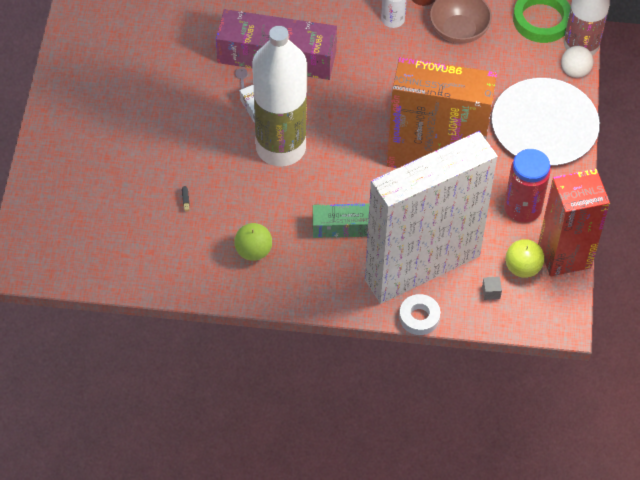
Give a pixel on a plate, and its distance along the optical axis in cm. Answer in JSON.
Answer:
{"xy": [546, 119], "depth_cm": 297.0}

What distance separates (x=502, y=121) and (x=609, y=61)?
4.390 ft

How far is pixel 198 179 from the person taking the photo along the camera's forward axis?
2902 millimetres

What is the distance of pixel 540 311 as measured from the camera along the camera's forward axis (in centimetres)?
276.9

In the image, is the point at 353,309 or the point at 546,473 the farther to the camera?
the point at 546,473

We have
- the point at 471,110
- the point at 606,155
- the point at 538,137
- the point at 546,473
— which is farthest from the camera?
the point at 606,155

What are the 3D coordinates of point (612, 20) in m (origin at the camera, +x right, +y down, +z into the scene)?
(0.742, -0.557, 4.267)

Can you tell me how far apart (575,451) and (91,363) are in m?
1.084

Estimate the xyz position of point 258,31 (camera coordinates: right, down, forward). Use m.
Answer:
(-0.109, -0.370, 2.985)

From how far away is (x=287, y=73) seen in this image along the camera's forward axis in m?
2.712

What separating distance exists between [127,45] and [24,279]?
51.4cm

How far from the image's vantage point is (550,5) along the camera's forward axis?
10.201ft

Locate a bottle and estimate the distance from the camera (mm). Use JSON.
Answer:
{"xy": [280, 100], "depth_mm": 2755}

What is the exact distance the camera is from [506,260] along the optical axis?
9.129 feet

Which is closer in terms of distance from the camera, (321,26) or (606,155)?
(321,26)

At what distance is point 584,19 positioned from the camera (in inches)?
116.59

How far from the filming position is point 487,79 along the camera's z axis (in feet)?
8.990

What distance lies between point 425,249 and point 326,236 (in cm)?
21.1

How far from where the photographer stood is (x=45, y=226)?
284.8 cm
